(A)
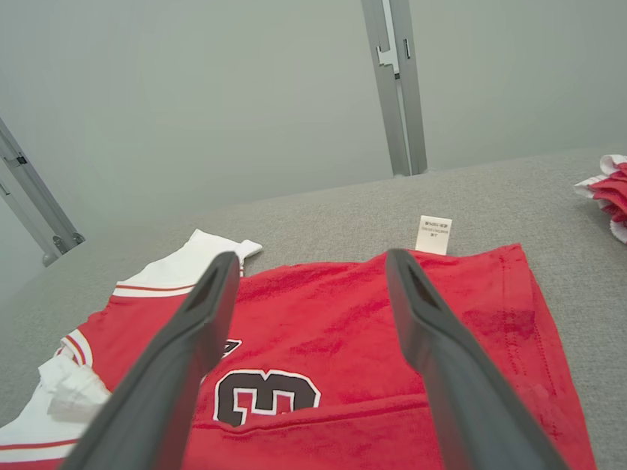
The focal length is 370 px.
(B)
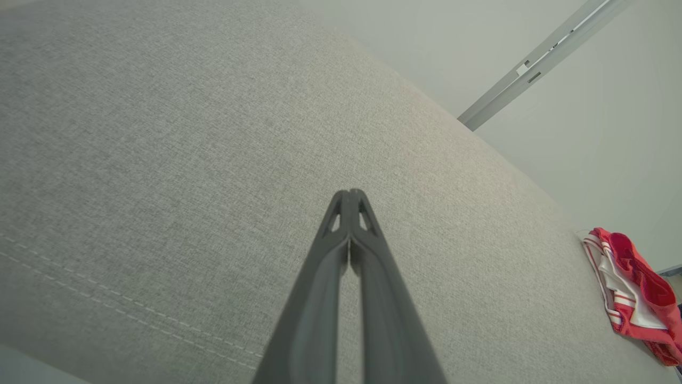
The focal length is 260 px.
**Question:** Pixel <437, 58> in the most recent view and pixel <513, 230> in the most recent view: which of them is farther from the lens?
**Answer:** pixel <437, 58> in the most recent view

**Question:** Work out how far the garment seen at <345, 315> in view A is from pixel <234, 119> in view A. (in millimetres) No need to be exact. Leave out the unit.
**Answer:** 646

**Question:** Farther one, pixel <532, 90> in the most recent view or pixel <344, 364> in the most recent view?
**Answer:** pixel <532, 90> in the most recent view

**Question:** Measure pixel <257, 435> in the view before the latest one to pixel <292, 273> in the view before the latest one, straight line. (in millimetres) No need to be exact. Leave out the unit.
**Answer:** 141

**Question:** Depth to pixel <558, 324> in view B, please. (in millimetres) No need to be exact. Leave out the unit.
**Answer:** 279

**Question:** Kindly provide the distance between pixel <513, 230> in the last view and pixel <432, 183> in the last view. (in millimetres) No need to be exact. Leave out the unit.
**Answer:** 140

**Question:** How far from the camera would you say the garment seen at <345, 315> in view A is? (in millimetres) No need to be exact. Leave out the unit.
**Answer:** 294

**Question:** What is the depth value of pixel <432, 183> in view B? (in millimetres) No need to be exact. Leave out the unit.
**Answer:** 289

